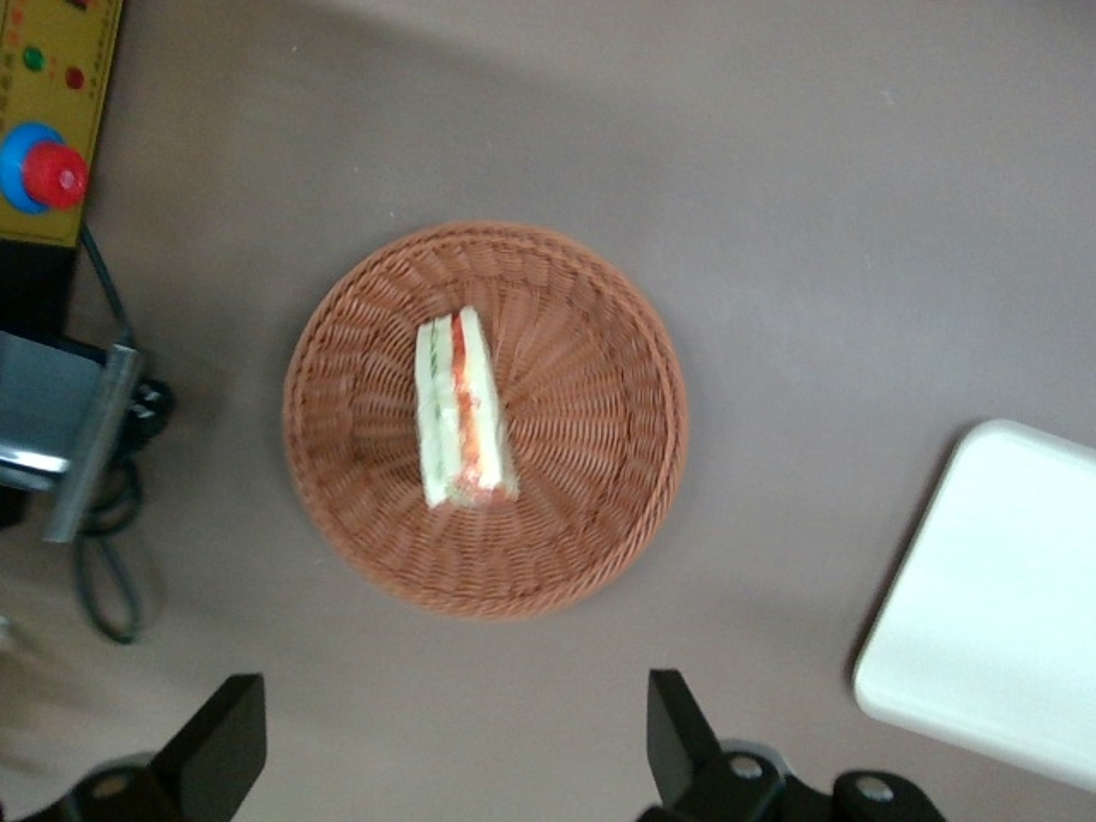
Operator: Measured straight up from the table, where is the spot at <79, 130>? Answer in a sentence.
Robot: It's 37mm up.
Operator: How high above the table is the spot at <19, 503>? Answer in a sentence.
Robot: It's 16mm up.
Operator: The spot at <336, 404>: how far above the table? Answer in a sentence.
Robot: It's 23mm up.
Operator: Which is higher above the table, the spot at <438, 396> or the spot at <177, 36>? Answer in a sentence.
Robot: The spot at <438, 396> is higher.
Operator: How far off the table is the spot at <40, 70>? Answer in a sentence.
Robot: Its height is 78mm.
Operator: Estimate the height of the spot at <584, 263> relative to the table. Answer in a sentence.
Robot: It's 43mm up.
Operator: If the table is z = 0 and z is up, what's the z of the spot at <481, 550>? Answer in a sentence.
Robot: It's 18mm up.
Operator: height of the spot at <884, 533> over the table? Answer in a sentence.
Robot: It's 0mm up.
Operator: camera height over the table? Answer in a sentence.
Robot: It's 527mm up.
